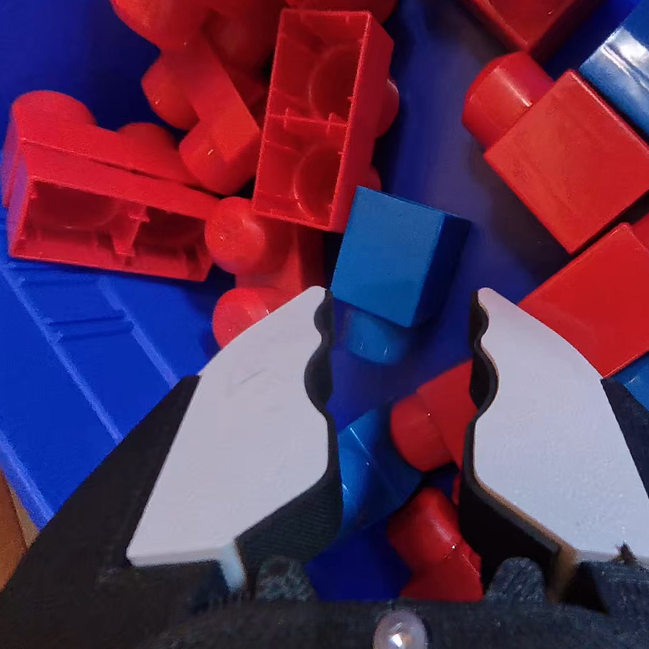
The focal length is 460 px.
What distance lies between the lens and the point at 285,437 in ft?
0.268

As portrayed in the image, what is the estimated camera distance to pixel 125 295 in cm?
18.8

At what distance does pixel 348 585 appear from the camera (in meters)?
0.157

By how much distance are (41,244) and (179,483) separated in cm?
13.0

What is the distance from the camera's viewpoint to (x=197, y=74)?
0.176 metres

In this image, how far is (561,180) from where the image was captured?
0.376ft

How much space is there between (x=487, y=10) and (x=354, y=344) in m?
0.113

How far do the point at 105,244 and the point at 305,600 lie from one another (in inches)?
6.36

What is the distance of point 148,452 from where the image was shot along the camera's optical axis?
0.272ft

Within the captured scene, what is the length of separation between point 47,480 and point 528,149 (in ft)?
0.508

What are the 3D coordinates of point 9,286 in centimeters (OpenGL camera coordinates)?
(-9.5, 1.2, -16.5)

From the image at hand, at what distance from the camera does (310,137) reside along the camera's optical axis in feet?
0.511

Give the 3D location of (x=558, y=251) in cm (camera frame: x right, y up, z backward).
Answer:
(8.2, 2.6, -14.5)

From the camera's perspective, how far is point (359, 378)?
0.190m

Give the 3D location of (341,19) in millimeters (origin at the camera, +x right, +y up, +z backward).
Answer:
(7, 90, -137)

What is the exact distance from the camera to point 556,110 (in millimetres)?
113
